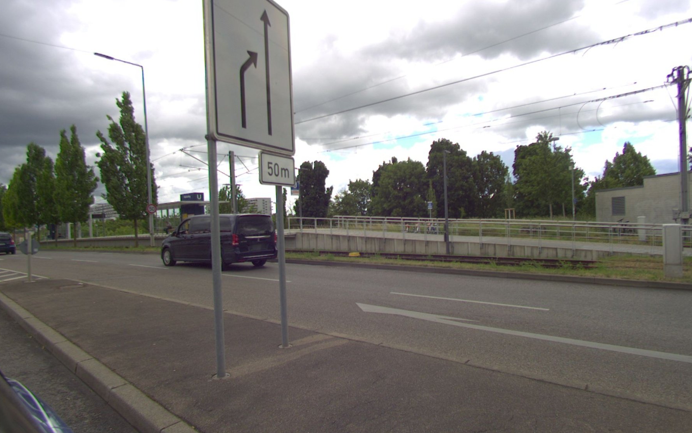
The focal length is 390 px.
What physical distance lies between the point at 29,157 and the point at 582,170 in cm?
5080

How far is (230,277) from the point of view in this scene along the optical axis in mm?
11302

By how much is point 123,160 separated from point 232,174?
792cm

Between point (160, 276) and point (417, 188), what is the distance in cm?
3530

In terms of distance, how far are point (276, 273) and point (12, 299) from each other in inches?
242

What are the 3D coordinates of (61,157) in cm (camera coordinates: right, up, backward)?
(-2351, 476, -3223)

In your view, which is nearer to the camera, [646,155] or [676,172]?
[676,172]

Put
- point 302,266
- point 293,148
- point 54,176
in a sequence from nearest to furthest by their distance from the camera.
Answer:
point 293,148 < point 302,266 < point 54,176

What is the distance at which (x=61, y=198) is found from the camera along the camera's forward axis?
1255 inches

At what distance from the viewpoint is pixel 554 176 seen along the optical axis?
2927 cm

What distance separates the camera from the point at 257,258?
38.3 feet

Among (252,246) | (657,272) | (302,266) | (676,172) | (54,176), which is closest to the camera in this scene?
(657,272)

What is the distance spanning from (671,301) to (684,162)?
55.6ft

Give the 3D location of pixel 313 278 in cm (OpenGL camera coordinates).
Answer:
(-87, -165, -1064)

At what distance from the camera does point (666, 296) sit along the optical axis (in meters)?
7.24

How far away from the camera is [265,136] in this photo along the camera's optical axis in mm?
3951

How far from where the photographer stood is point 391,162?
51.1 metres

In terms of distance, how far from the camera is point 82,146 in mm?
33391

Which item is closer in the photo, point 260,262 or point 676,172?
point 260,262

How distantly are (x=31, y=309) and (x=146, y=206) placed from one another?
20924mm

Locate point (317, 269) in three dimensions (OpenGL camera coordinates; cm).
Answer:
(-92, -169, -1268)

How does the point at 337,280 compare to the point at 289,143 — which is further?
the point at 337,280

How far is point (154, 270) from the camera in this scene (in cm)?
1359
